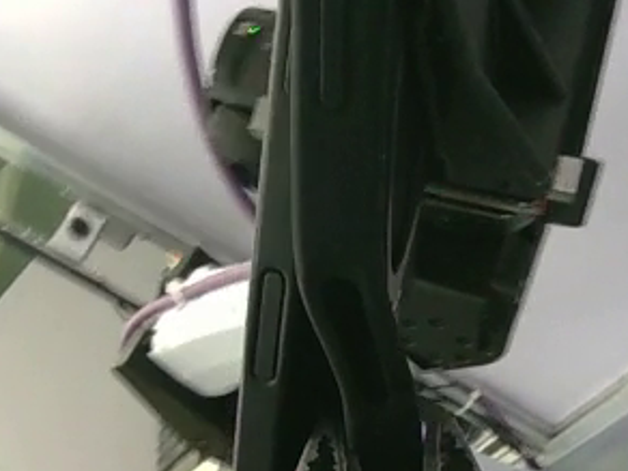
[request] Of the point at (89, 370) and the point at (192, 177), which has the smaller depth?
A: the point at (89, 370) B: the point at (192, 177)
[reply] B: the point at (192, 177)
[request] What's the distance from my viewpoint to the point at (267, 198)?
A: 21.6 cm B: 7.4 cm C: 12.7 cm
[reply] C: 12.7 cm
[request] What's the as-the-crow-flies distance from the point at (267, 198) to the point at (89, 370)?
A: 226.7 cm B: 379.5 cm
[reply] A: 226.7 cm
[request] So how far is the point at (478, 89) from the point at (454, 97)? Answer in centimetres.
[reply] 0.4 cm
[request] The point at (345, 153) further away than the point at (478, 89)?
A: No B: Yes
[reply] A: No
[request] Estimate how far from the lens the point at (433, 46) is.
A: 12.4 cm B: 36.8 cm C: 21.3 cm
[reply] A: 12.4 cm
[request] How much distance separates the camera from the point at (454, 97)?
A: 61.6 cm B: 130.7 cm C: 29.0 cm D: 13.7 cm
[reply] D: 13.7 cm
